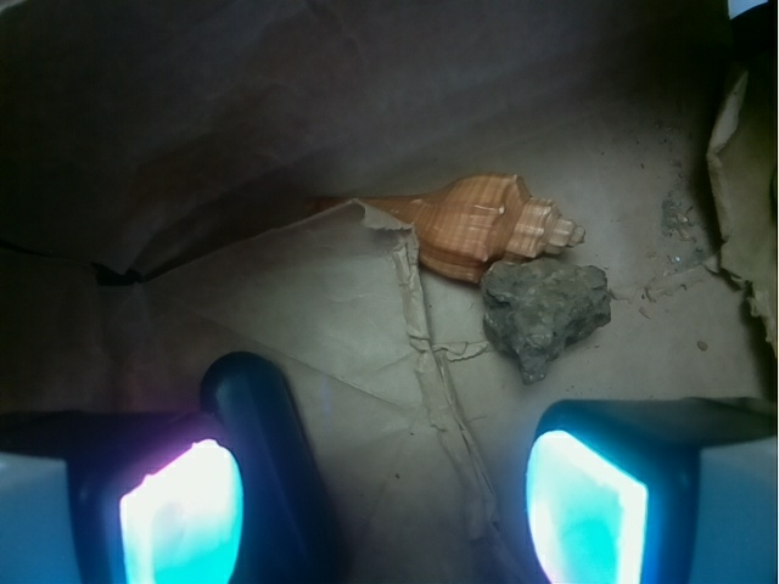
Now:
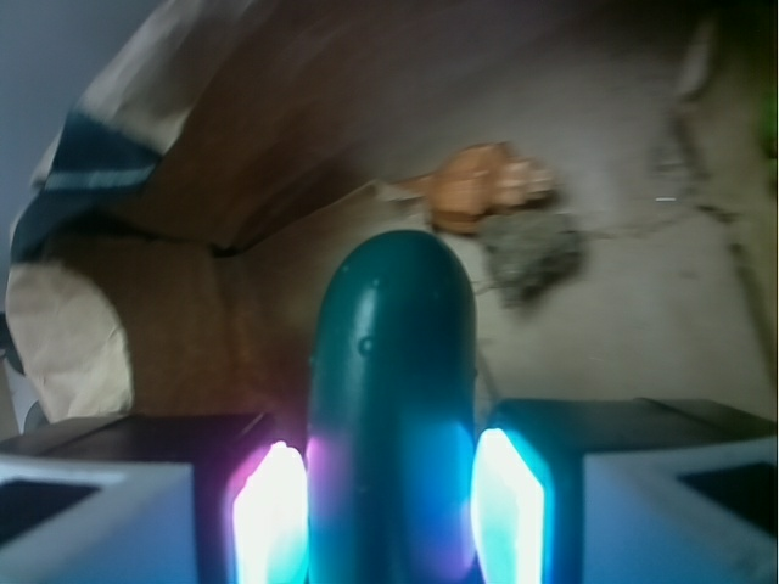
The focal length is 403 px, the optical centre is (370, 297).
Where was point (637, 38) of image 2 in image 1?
[649, 82]
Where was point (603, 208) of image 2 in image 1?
[614, 264]
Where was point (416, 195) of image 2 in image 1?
[408, 225]
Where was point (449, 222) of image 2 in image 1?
[444, 263]
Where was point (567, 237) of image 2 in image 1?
[600, 295]
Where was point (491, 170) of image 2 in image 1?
[506, 209]
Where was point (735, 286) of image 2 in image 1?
[748, 360]
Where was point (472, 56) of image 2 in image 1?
[478, 69]
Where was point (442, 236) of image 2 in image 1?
[427, 282]
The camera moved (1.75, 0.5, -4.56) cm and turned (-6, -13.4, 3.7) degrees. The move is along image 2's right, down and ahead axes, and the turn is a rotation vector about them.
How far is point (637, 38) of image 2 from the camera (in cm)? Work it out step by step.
Same point in image 1: (649, 82)
Lens distortion: too large to triangulate
Depth: about 14.5 cm
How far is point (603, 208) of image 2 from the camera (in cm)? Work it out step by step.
Same point in image 1: (614, 264)
Lens distortion: small
Without the rotation = (614, 264) rotated by (6, 13.4, -3.7) degrees = (769, 187)
Disparity in x = 769 - 603 = 166 px
Pixels from centre = 769 - 370 = 399 px
Depth = (focal length * move right - pixels from centre * move ahead) / disparity = (403 * 1.75 - 399 * (-4.56)) / 166 = (705.25 - (-1819.44)) / 166 = 2524.69 / 166 = 15.2 cm
